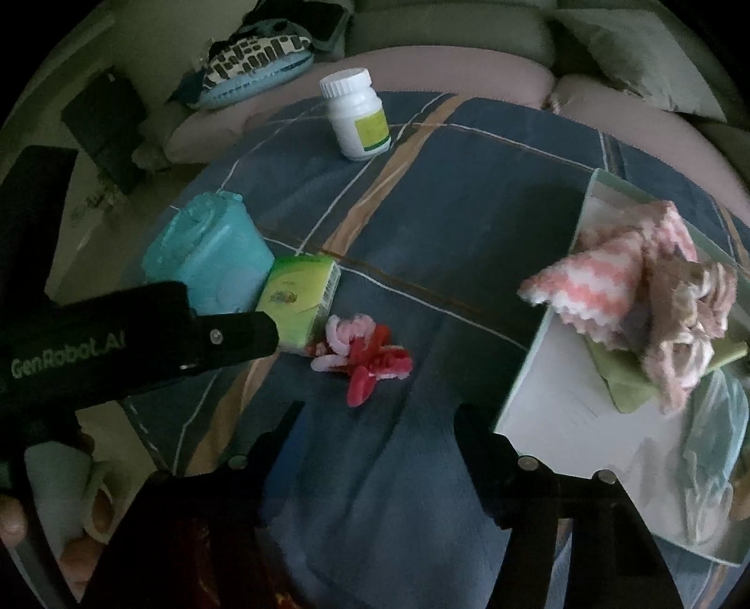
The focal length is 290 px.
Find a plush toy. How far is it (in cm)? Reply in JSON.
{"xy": [357, 347], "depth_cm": 15.2}
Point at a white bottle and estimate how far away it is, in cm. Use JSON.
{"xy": [355, 106], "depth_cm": 21.3}
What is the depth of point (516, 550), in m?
0.039
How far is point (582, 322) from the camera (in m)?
0.126
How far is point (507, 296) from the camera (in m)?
0.166
